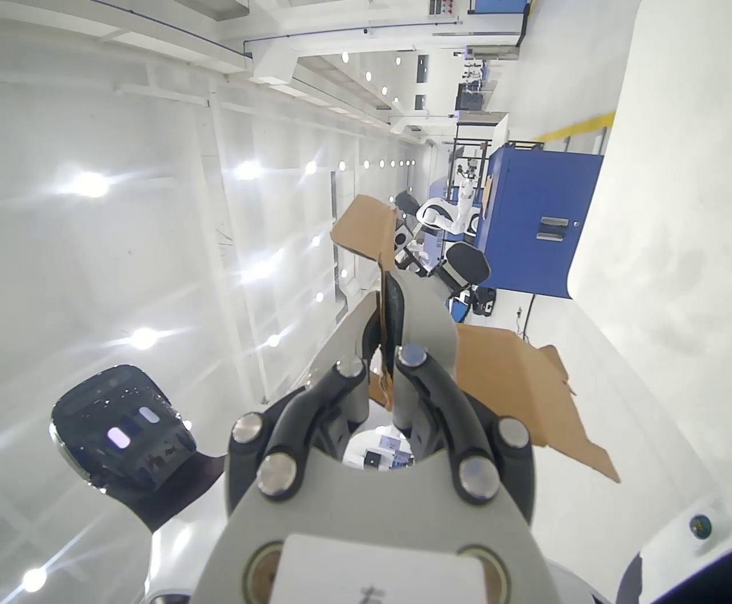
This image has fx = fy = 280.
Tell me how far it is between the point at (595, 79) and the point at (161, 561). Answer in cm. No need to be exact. That's roughly 324 cm.
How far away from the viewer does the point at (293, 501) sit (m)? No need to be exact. Looks like 0.05 m.
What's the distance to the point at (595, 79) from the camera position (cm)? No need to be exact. It's about 197 cm away.
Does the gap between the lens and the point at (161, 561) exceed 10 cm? Yes.
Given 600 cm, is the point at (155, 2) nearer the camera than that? Yes.
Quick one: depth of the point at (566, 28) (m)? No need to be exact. Close to 2.65 m.
